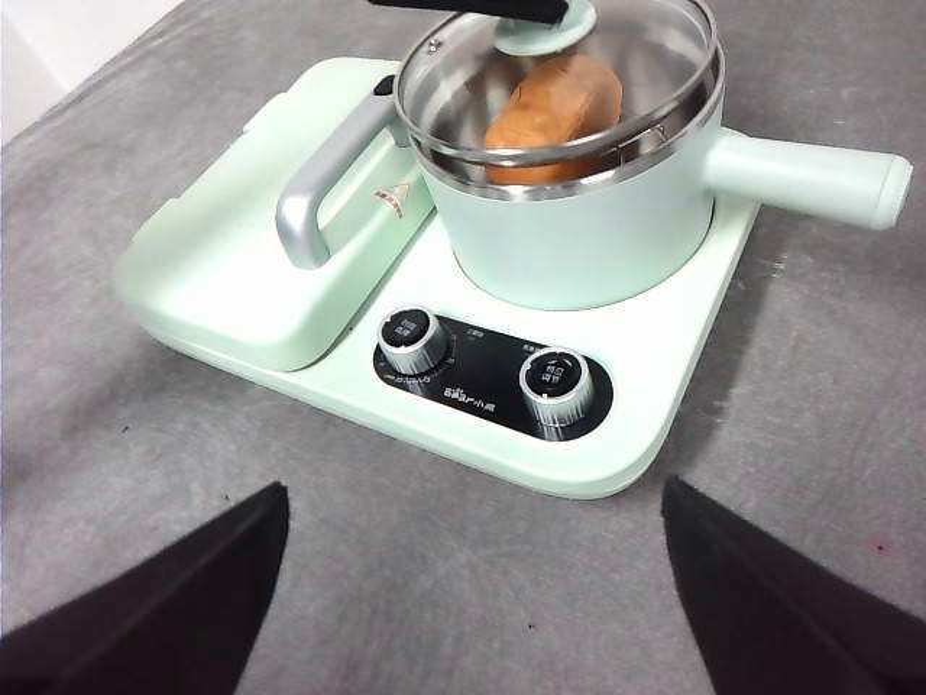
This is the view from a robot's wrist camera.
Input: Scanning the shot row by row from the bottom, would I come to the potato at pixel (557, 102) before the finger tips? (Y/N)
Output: N
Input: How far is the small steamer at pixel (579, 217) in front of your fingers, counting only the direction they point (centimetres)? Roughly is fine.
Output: About 19 cm
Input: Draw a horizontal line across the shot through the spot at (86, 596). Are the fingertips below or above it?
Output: Above
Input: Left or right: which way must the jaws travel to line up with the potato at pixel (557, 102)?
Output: Right
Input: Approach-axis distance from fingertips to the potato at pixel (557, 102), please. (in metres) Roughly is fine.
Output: About 0.24 m
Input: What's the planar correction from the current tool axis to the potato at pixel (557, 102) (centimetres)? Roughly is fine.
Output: 4 cm right, 7 cm up
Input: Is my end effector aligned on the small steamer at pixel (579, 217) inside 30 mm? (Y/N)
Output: N
